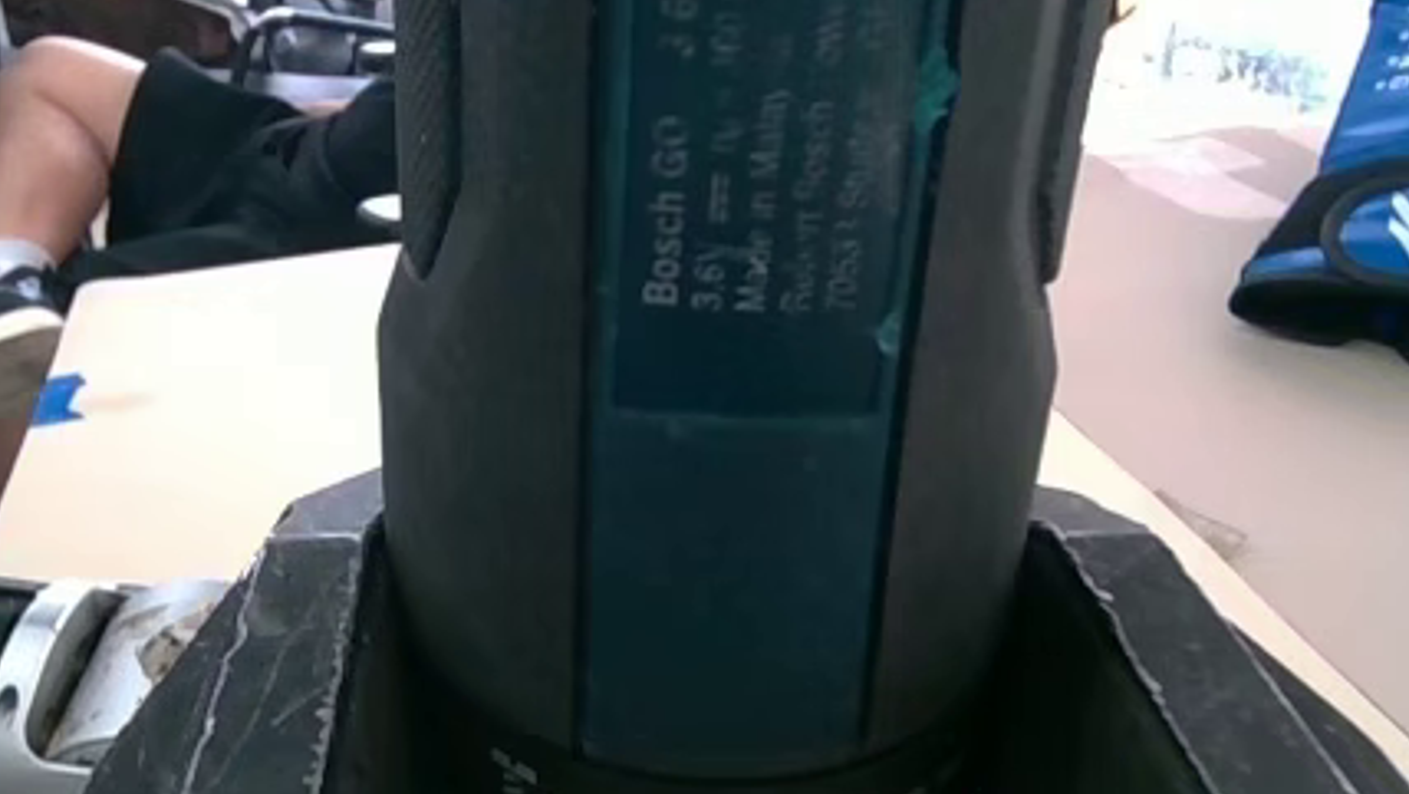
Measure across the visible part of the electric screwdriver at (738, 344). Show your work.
Physical span ~ 3.4 cm
Edges: (383, 343), (1048, 346)
Span in pixels = sqrt((1048 - 383)**2 + (346 - 343)**2) = 665 px
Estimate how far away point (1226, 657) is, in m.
0.07
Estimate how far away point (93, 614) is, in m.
0.26
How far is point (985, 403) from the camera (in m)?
0.06
